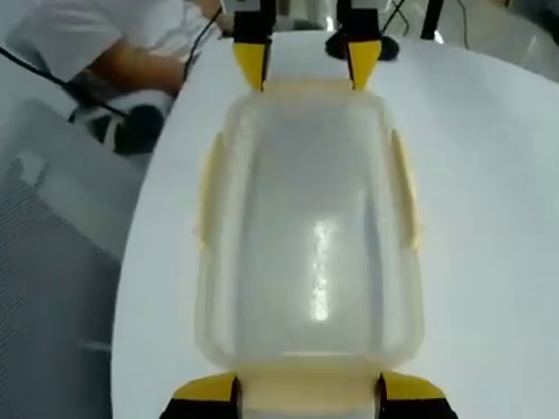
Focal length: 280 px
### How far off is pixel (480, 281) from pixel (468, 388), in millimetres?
92 millimetres

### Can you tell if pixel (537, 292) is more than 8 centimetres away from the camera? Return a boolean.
True

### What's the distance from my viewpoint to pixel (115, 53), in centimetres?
43.6 centimetres

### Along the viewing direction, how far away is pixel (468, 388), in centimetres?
14.7 centimetres

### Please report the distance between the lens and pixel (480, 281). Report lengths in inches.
7.3 inches

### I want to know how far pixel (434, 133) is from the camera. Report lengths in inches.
10.2 inches

